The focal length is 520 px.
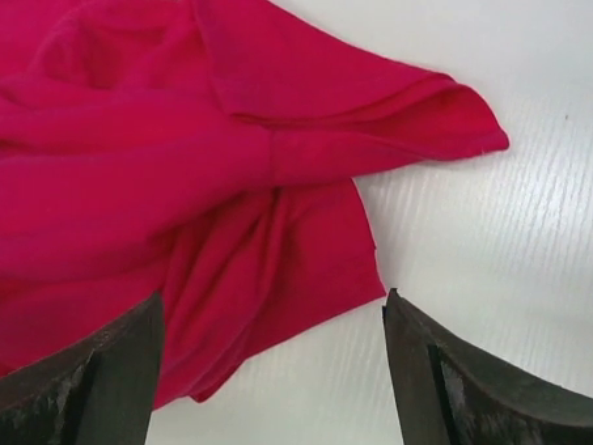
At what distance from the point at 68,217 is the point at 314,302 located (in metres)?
0.125

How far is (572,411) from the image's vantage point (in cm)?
6.7

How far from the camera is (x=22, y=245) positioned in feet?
0.749

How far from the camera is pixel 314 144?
0.790 feet

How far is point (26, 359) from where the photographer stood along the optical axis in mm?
249

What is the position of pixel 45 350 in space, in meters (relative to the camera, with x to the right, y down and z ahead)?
(-0.122, 0.062, 0.244)

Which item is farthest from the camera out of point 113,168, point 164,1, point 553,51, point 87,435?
point 164,1

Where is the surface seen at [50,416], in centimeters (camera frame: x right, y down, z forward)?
(-3.8, 3.0, 7.8)

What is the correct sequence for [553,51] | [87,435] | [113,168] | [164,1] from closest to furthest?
[87,435] < [113,168] < [553,51] < [164,1]

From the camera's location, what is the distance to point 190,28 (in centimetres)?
27.1

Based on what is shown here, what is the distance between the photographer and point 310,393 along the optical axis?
28.8cm

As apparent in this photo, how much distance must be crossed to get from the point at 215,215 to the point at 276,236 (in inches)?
1.19

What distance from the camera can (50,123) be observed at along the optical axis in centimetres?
26.5

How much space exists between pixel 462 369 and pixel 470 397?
0.040ft

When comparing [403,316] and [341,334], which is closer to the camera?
[403,316]

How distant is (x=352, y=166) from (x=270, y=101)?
5.1cm

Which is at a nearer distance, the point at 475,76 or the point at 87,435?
the point at 87,435

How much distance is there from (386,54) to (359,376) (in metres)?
0.174

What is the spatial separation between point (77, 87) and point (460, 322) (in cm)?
24.3

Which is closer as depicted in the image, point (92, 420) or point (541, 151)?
point (92, 420)

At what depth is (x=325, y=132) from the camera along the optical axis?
9.66 inches

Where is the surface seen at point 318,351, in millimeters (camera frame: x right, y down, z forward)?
(13, 73, 286)

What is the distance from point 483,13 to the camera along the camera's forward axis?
0.264 m
